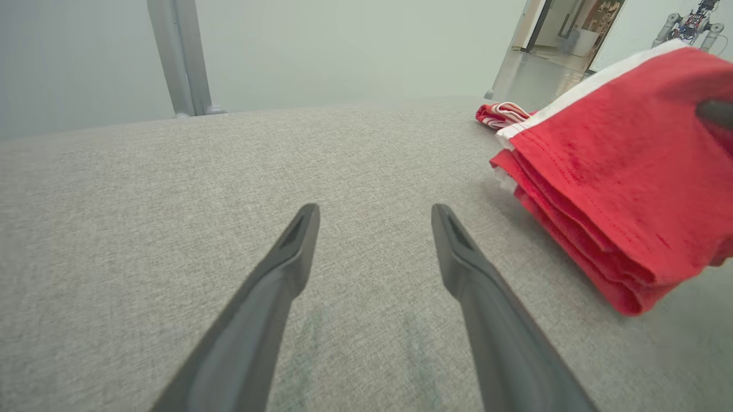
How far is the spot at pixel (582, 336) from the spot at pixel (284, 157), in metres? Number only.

0.242

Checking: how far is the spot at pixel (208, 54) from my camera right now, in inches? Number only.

21.0

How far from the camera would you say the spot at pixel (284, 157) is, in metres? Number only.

0.240

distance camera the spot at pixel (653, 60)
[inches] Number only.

7.3

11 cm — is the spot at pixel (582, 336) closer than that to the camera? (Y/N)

N

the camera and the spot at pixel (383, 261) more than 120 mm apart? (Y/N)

Y

